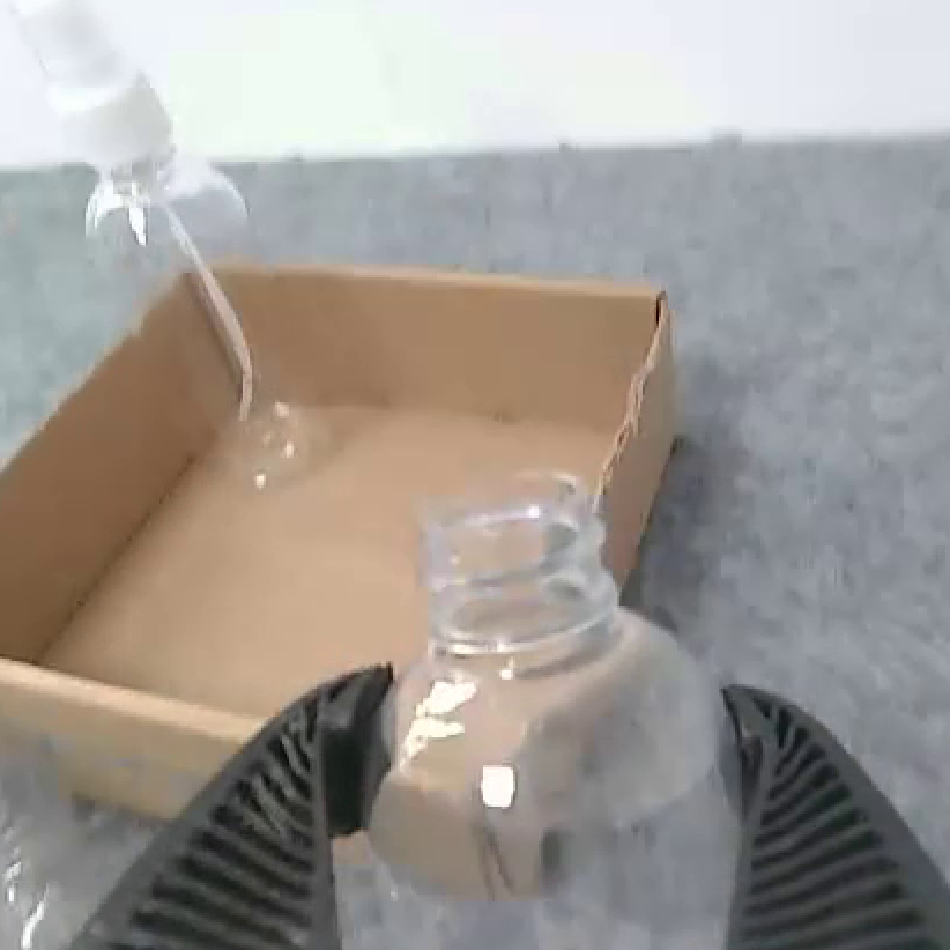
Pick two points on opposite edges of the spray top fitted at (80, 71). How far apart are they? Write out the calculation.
Actual size ~ 1.8 cm
Opposite edges: (49, 88), (118, 51)
Apparent size = sqrt((118 - 49)**2 + (88 - 51)**2) = 78 px
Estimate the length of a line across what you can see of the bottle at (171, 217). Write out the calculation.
Actual size ~ 3.9 cm
Opposite edges: (104, 258), (231, 183)
Apparent size = sqrt((231 - 104)**2 + (258 - 183)**2) = 147 px
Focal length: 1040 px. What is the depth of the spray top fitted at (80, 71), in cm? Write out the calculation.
Distance from the camera = focal length * actual size / apparent size = 1040 * 1.8 / 78 = 24.0 cm
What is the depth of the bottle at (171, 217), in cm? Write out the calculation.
Distance from the camera = focal length * actual size / apparent size = 1040 * 3.9 / 147 = 27.6 cm
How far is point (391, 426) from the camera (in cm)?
33.6
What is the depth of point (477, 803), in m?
0.11
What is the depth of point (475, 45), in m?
0.42
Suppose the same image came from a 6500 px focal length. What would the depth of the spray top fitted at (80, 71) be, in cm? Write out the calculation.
Distance from the camera = focal length * actual size / apparent size = 6500 * 1.8 / 78 = 150.0 cm
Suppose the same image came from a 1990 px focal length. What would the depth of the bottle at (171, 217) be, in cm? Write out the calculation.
Distance from the camera = focal length * actual size / apparent size = 1990 * 3.9 / 147 = 52.8 cm
